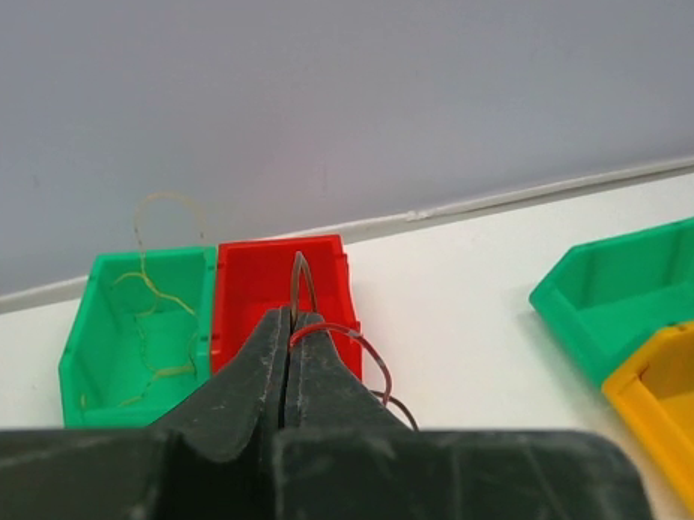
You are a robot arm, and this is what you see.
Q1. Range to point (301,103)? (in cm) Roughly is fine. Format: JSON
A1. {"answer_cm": 61}

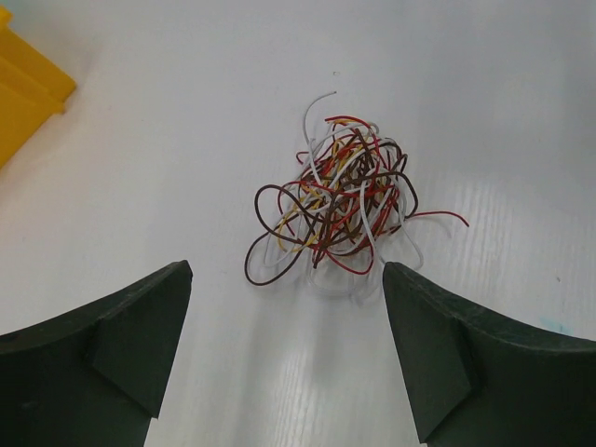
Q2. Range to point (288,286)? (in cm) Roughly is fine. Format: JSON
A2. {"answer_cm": 24}

